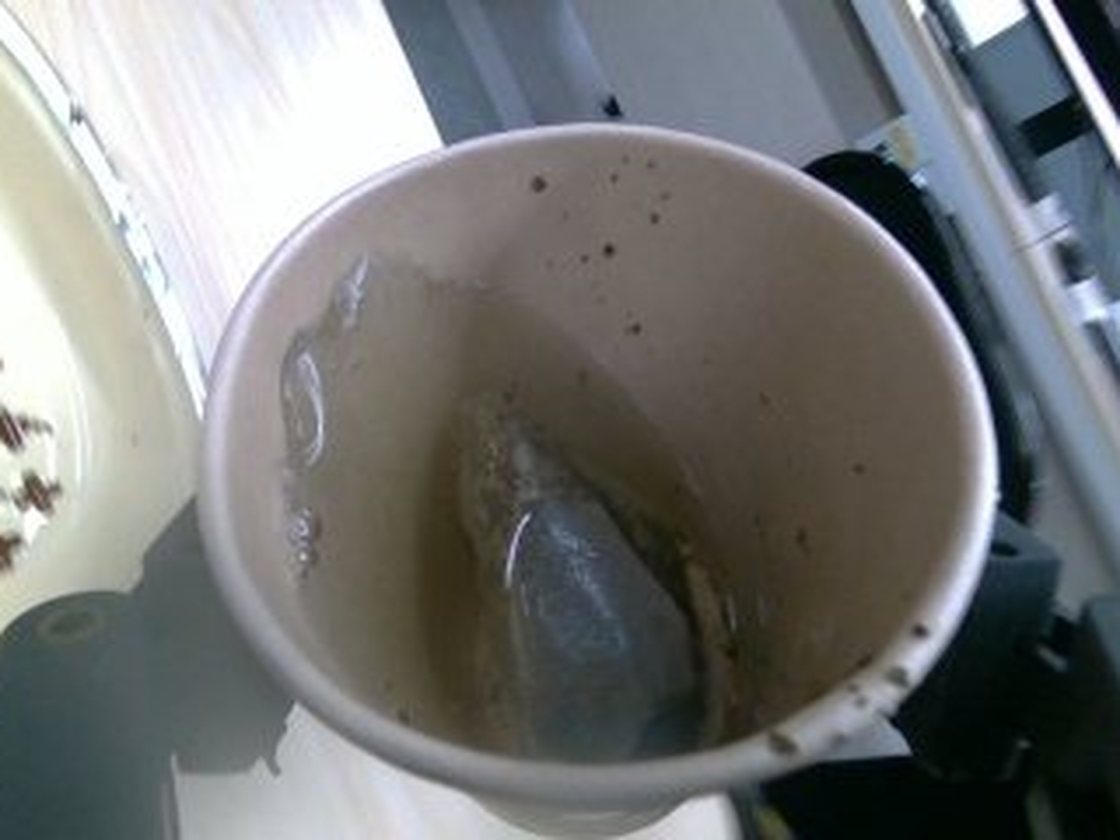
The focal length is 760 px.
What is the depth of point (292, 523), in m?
0.084
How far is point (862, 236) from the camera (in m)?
0.077
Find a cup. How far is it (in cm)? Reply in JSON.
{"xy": [736, 299], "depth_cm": 9.2}
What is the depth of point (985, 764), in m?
0.076
